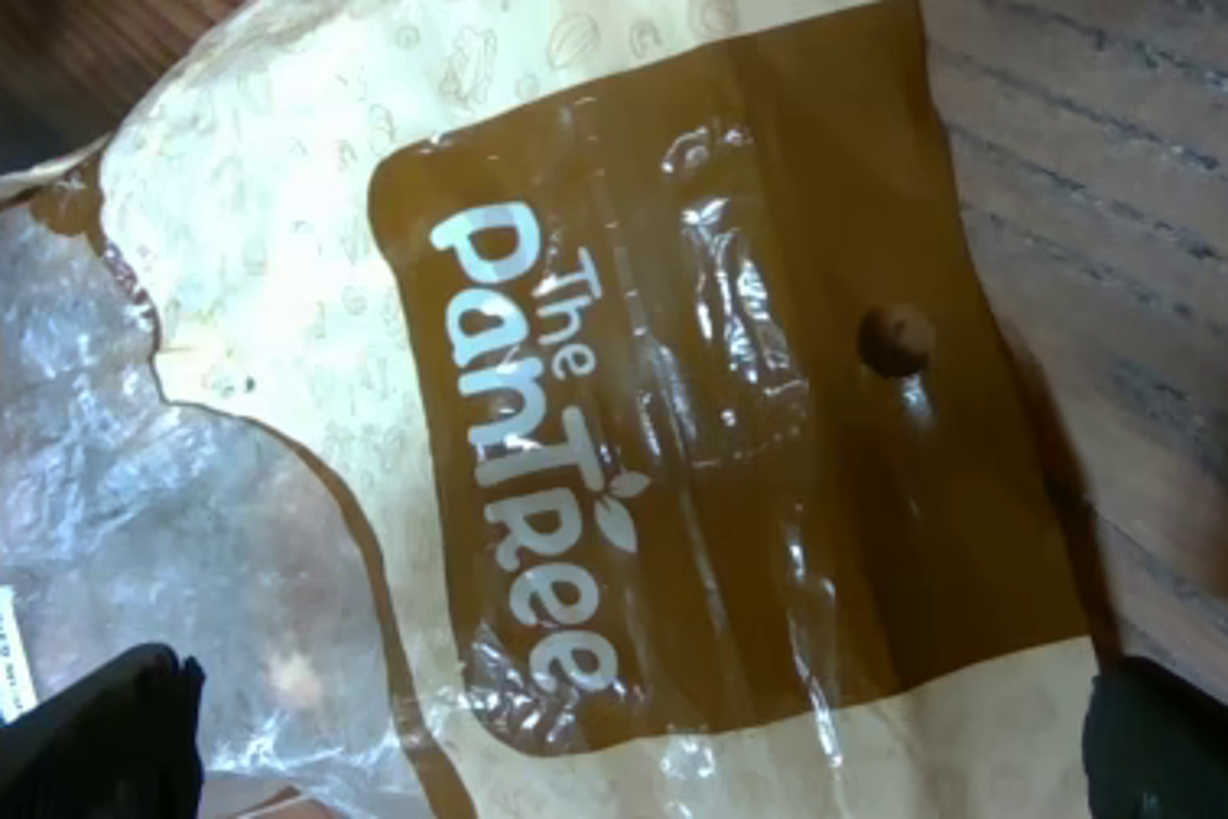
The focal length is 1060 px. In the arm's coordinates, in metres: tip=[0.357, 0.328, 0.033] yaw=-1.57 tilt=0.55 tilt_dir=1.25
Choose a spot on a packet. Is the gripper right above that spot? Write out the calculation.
Packet: pixel (453, 391)
Going straight down, the gripper lands at: (763, 609)
Gap right in the image ≈ -0.039 m
Gap up in the image ≈ 0.018 m
Image right, in the arm's axes = (cos(yaw), sin(yaw)) = (cos(-1.57), sin(-1.57)) = (0.001, -1.000)
Image up, in the arm's axes = (-sin(yaw), cos(yaw)) = (1.000, 0.001)
Move = gap right × image right + gap up × image up = -0.039 × (0.001, -1.000) + 0.018 × (1.000, 0.001) = (0.018, 0.039) m
Target = tip + move = (0.357, 0.328) + (0.018, 0.039) = (0.375, 0.367) m
Distance to move = √(0.018² + 0.039²) = 0.043 m
Lined up (within 0.02 m)? 0.043 ≥ 0.02, so no
